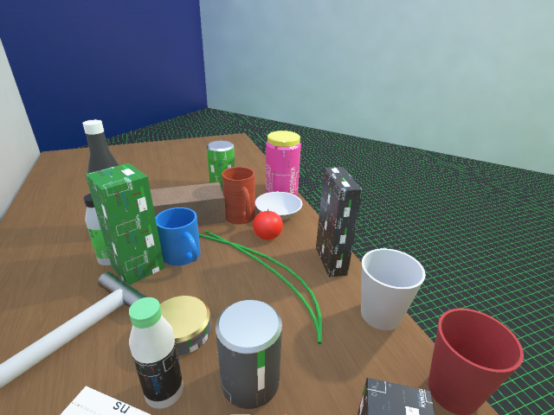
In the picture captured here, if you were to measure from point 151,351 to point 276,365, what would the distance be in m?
0.14

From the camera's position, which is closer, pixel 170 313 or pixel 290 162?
pixel 170 313

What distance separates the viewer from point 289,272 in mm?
615

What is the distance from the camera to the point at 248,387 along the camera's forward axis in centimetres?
37.9

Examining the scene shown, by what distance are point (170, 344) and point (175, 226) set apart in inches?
12.72

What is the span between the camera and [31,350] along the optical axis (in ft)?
1.43

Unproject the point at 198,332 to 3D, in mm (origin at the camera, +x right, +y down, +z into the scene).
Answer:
(-106, 169, 459)

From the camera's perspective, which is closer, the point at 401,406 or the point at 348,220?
the point at 401,406

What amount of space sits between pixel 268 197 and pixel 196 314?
38.4 cm

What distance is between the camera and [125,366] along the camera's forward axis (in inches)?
17.65

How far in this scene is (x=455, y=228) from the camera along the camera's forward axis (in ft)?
7.30

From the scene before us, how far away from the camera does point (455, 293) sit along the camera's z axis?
171.0 cm

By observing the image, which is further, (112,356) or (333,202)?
(333,202)

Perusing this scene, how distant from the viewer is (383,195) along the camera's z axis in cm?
259.7

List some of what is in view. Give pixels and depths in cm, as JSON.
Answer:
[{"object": "box", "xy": [126, 220], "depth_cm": 52.7}, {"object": "bottle", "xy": [155, 354], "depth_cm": 35.5}, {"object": "cup", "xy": [478, 346], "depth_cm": 41.9}]

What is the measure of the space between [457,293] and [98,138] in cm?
174.3

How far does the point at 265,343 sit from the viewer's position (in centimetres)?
35.5

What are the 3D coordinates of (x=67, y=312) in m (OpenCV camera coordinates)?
(-0.322, 0.162, 0.524)
